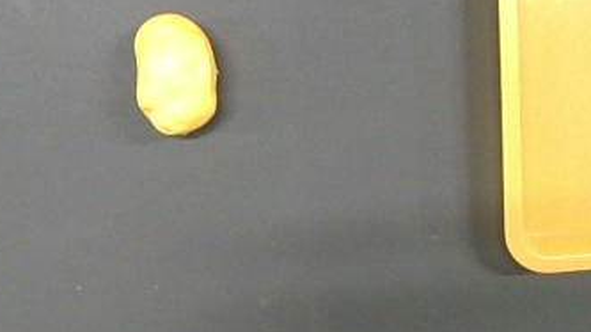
Input: Teleop here, how wide is the potato @ column 174, row 55 so I can set the jaws?
(1) 3.2 cm (2) 1.7 cm (3) 6.1 cm (4) 11.6 cm
Output: 3
Input: Depth of the potato @ column 174, row 55 from the viewer?
(1) 72.3 cm (2) 51.6 cm (3) 36.8 cm (4) 26.3 cm
Output: 2
Input: Figure out the length of the potato @ column 174, row 55.
(1) 2.8 cm (2) 5.1 cm (3) 9.2 cm (4) 1.6 cm
Output: 3
